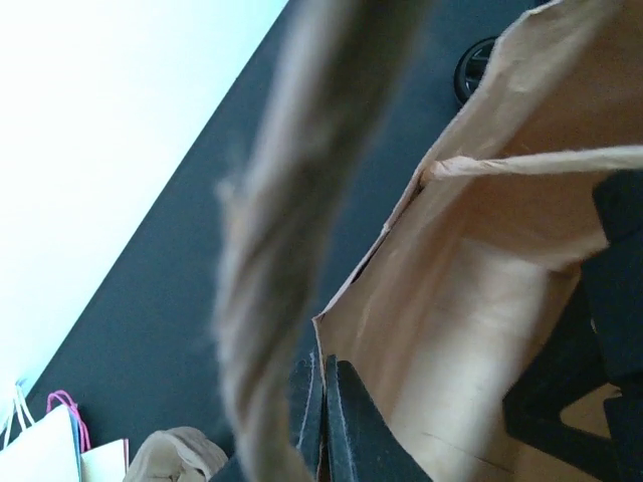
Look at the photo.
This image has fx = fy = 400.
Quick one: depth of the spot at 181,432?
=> around 403mm
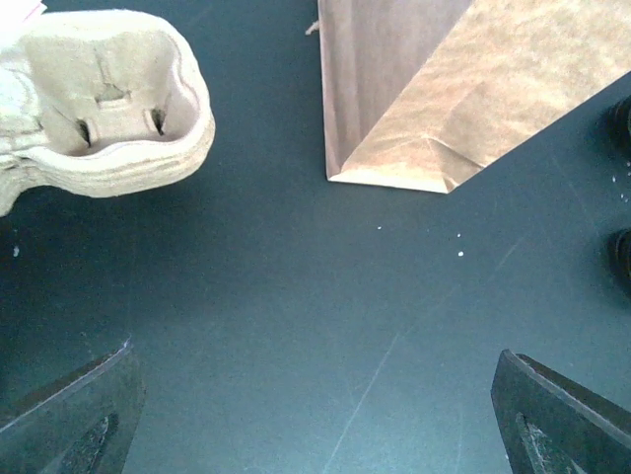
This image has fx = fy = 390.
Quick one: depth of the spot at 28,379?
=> around 222mm
